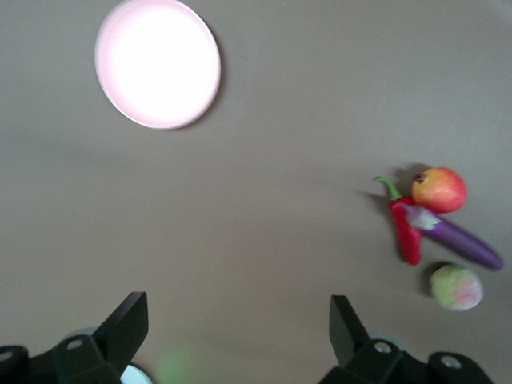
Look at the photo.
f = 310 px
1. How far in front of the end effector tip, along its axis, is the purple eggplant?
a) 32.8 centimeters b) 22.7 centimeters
a)
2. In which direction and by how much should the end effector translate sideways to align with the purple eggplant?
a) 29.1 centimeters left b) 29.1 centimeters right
b)
